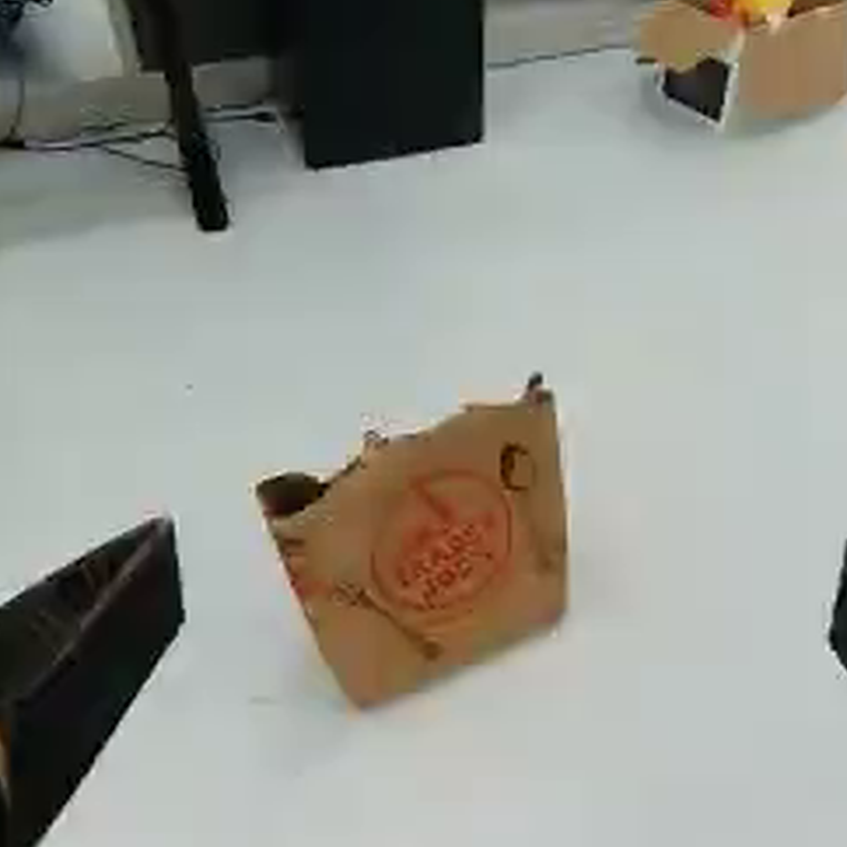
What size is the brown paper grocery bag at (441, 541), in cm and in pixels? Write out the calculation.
Physical size ≈ 31.4 cm
Opposite edges: (299, 601), (561, 492)
Size in the image = √((561 − 299)² + (601 − 492)²) = 284 px
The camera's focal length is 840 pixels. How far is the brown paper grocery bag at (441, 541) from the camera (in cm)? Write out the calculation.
Distance = focal length × physical size / size in the image = 840 × 31.4 / 284 = 92.9 cm
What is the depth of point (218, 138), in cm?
204.4
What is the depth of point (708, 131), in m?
2.110
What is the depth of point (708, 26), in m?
2.000
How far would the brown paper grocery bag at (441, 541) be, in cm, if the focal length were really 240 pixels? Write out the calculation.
Distance = focal length × physical size / size in the image = 240 × 31.4 / 284 = 26.5 cm
